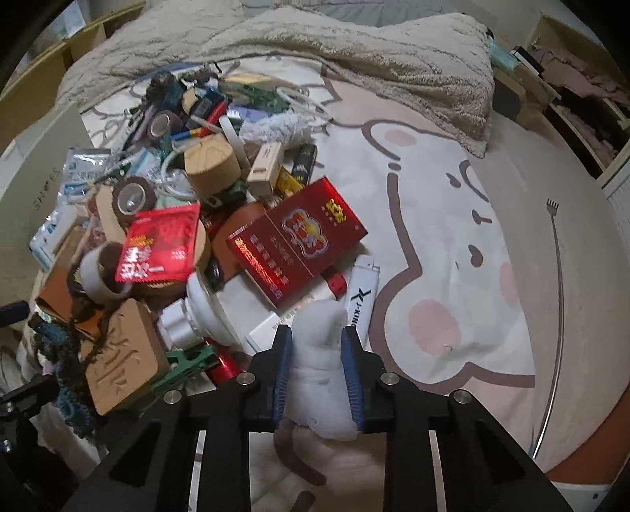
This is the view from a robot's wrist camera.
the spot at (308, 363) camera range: 118 mm
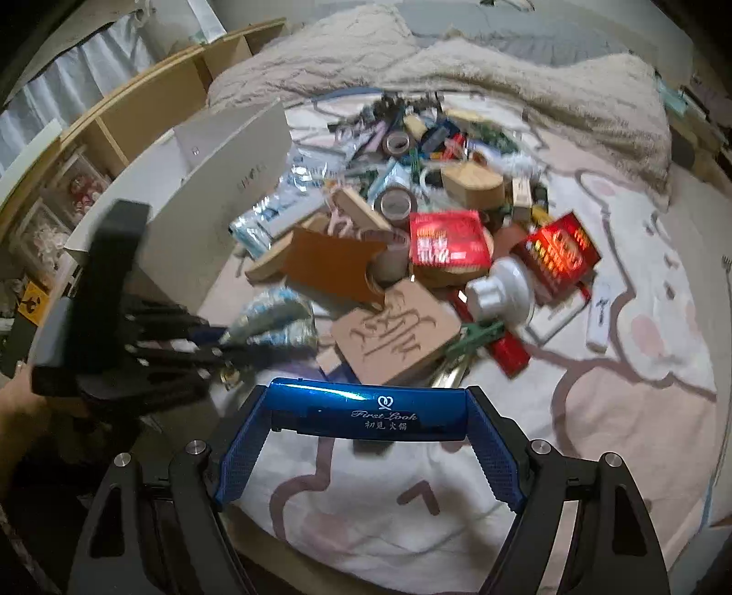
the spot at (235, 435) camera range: 77 mm
